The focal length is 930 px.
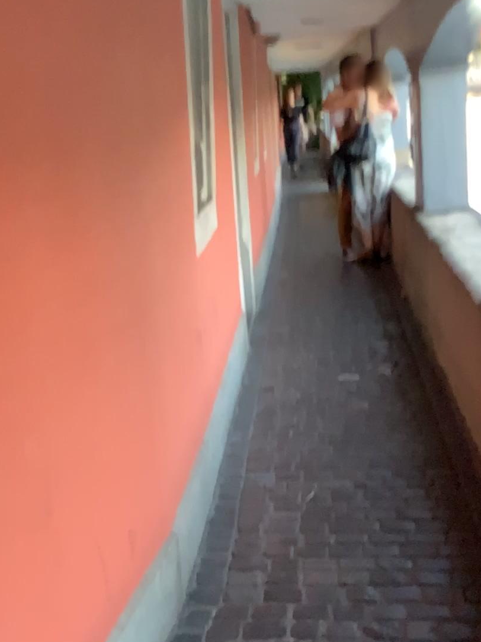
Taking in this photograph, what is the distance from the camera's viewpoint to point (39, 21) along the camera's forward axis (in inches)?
68.9

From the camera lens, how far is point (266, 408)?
4.32m

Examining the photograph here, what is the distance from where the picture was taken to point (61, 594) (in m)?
1.82

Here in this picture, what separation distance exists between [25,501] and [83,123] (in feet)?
2.62

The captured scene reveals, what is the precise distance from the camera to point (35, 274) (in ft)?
5.71

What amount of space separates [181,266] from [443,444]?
4.51ft

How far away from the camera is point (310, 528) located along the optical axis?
119 inches

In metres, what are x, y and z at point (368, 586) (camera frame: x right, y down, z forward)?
(0.37, 0.76, 2.63)

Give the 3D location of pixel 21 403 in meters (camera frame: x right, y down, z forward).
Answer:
(-0.39, 0.15, 1.67)

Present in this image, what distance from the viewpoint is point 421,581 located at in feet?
8.62

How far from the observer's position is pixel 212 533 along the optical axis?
302 centimetres

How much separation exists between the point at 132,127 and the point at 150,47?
387 mm

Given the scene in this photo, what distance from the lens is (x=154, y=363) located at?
2530 mm

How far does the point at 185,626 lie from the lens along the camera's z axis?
248 centimetres

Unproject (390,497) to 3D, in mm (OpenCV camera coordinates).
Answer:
(527, 618, 3237)
